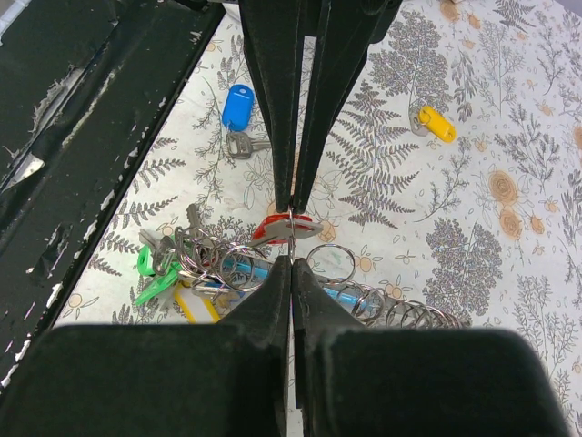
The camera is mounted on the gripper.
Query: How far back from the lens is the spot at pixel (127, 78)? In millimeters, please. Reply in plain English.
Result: Depth: 281 millimetres.
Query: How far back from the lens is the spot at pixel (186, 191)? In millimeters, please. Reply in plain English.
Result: Depth: 270 millimetres.
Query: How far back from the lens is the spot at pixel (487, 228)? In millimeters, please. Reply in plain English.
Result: Depth: 356 millimetres.
